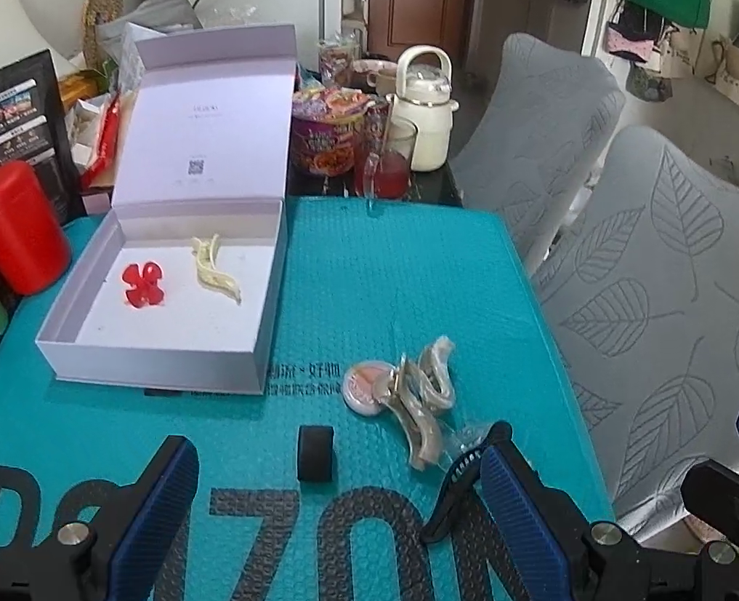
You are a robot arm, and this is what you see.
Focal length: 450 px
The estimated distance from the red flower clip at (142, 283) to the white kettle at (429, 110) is 0.460 meters.
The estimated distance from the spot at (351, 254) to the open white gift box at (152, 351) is 0.261 meters.
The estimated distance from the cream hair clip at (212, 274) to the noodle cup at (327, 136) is 0.281 meters.
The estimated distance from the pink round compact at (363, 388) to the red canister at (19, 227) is 0.432 meters.
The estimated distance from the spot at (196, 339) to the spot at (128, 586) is 0.380 meters.
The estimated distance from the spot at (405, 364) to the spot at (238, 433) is 0.152 meters.
